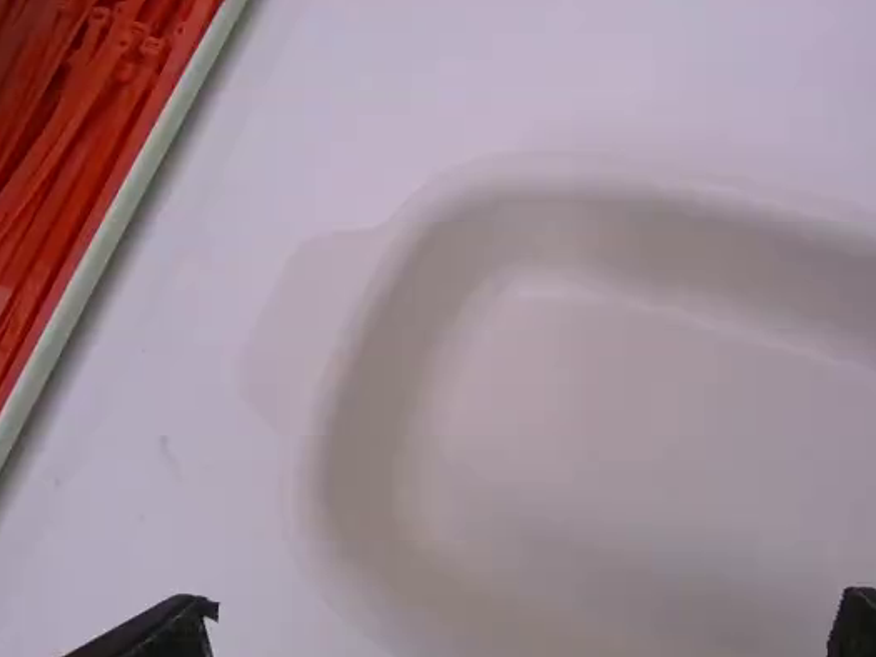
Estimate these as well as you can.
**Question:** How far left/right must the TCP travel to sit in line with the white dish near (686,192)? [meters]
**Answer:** Roughly 0.046 m right for the white dish near (686,192).

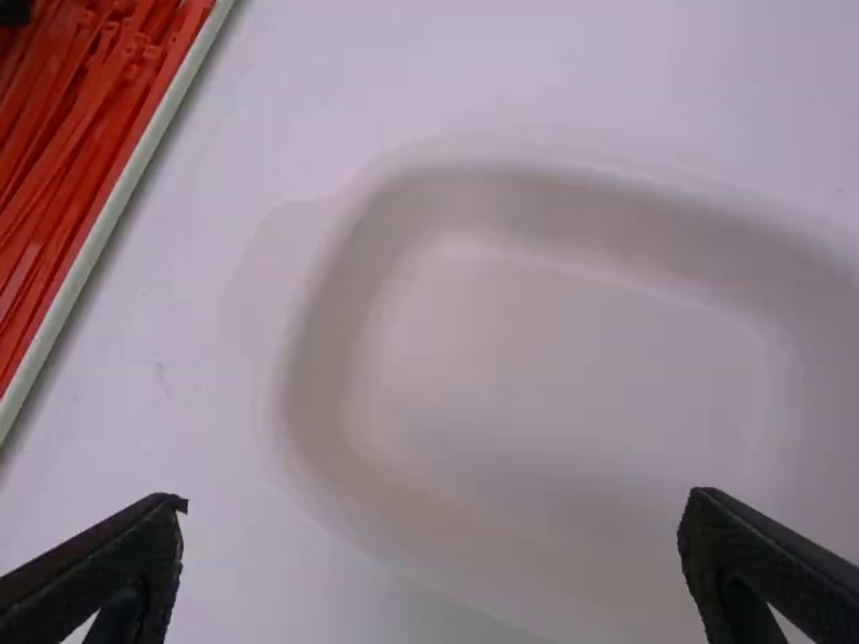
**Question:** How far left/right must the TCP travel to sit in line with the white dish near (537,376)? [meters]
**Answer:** Roughly 0.039 m right for the white dish near (537,376).

